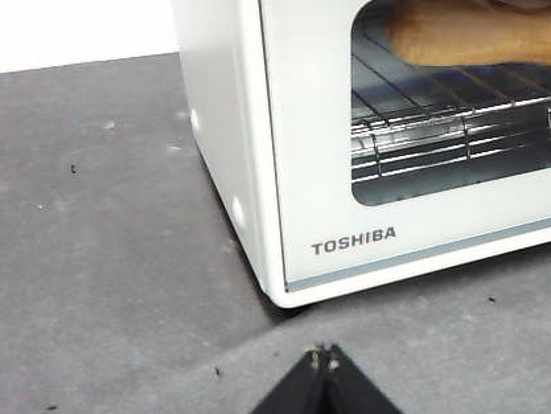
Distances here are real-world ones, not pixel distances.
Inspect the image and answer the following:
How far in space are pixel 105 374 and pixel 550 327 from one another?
0.210 metres

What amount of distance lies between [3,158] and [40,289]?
0.186m

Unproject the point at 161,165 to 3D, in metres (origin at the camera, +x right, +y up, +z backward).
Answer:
(-0.083, 0.030, -0.453)

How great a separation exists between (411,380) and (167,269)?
6.04 inches

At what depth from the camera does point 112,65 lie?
26.00 inches

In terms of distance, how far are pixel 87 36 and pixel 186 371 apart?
0.492m

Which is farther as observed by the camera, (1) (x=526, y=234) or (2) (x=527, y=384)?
(1) (x=526, y=234)

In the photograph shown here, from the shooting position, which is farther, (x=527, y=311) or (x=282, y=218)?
(x=527, y=311)

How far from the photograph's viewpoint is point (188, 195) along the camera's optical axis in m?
0.413

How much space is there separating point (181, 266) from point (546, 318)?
0.645 ft

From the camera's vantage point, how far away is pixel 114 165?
1.504 ft

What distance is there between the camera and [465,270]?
320 mm

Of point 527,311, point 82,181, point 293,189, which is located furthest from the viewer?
point 82,181

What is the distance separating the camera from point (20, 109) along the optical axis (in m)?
0.570

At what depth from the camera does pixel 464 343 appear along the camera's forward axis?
27.4cm

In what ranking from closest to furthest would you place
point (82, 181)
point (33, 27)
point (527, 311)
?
point (527, 311) → point (82, 181) → point (33, 27)

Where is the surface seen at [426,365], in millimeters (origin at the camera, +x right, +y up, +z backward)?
(68, -72, -263)

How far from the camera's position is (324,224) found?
258mm

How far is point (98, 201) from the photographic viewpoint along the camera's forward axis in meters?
0.414

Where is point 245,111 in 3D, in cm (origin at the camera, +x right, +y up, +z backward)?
(-1.1, 3.5, -22.4)

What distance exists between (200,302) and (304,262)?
77mm

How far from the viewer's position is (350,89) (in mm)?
235
